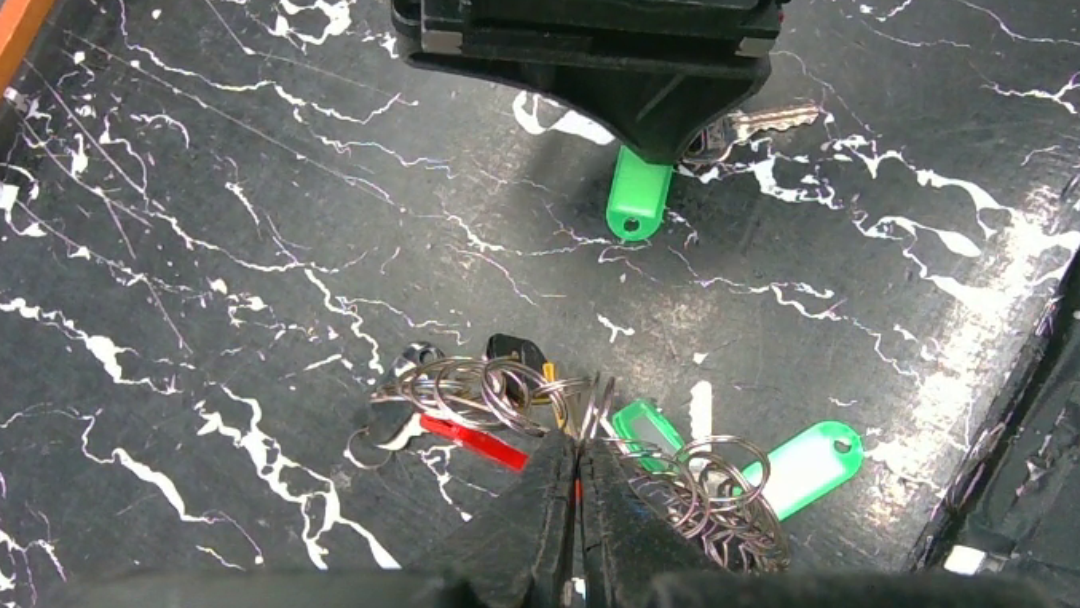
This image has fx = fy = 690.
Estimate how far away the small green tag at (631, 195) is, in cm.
25.6
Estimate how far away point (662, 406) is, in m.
0.261
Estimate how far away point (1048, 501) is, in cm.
23.1
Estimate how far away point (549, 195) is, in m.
0.280
